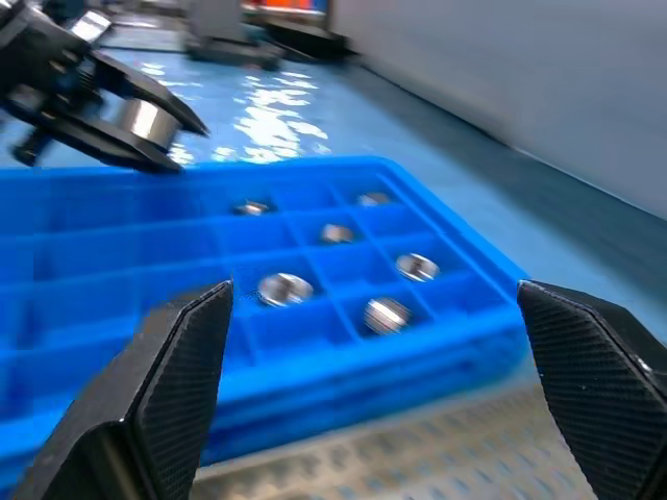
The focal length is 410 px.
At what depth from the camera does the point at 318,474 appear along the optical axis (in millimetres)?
195

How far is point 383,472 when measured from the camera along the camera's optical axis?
203mm

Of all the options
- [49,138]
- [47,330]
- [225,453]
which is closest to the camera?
[225,453]

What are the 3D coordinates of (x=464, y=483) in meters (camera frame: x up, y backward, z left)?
(-0.119, -0.207, -0.069)

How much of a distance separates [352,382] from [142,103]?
0.799 feet

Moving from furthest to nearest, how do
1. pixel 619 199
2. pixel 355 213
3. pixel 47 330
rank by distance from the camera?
pixel 619 199 → pixel 355 213 → pixel 47 330

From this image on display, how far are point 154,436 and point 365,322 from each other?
0.200 meters

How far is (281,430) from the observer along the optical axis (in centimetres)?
18.9

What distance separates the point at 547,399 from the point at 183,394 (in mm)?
77

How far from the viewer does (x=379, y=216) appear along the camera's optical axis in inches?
13.82

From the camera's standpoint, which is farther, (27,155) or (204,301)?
(27,155)

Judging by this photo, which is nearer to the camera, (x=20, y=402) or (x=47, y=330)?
(x=20, y=402)

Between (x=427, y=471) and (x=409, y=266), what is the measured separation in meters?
0.137

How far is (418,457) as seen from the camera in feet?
0.694

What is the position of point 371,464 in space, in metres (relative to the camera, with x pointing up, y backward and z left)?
(-0.107, -0.204, -0.022)

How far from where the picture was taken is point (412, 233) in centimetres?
33.8

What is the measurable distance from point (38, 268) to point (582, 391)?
0.292m

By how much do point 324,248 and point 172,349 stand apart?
0.741 feet

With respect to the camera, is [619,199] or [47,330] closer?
[47,330]

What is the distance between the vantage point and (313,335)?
252mm

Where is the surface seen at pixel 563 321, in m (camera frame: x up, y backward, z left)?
(-0.015, -0.083, -0.048)

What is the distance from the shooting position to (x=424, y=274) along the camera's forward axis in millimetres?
294

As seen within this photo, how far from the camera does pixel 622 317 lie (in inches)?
2.92
